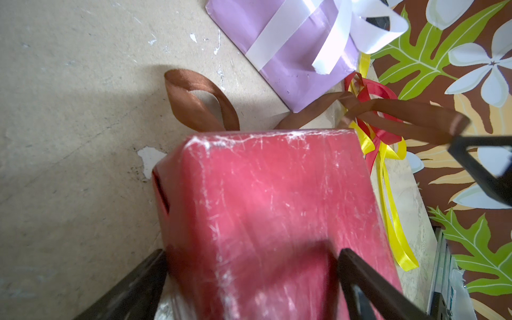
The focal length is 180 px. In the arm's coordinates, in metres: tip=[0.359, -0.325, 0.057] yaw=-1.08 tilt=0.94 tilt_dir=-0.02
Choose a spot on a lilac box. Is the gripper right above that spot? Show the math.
Lilac box: at (242, 17)
Where the gripper would land: (254, 259)
Gap right in the picture ≈ -0.002 m
Gap up in the picture ≈ 0.183 m
Picture right, in the arm's axes = (cos(yaw), sin(yaw)) = (cos(-1.08), sin(-1.08)) = (0.471, -0.882)
Picture up, in the arm's axes = (-sin(yaw), cos(yaw)) = (0.882, 0.471)
Move = gap right × picture right + gap up × picture up = -0.002 × (0.471, -0.882) + 0.183 × (0.882, 0.471) = (0.160, 0.088) m
Goal = tip + move = (0.359, -0.325) + (0.160, 0.088) = (0.519, -0.237) m
Length of the move = √(0.160² + 0.088²) = 0.183 m
Lined up (within 0.02 m)? 0.183 ≥ 0.02, so no
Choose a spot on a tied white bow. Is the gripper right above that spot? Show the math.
Tied white bow: at (370, 38)
Where the gripper would land: (254, 259)
Gap right in the picture ≈ 0.087 m
Gap up in the picture ≈ 0.156 m
Picture right, in the arm's axes = (cos(yaw), sin(yaw)) = (cos(-1.08), sin(-1.08)) = (0.471, -0.882)
Picture up, in the arm's axes = (-sin(yaw), cos(yaw)) = (0.882, 0.471)
Move = gap right × picture right + gap up × picture up = 0.087 × (0.471, -0.882) + 0.156 × (0.882, 0.471) = (0.179, -0.003) m
Goal = tip + move = (0.359, -0.325) + (0.179, -0.003) = (0.538, -0.328) m
Length of the move = √(0.179² + (-0.003)²) = 0.179 m
Lined up (within 0.02 m)? 0.179 ≥ 0.02, so no
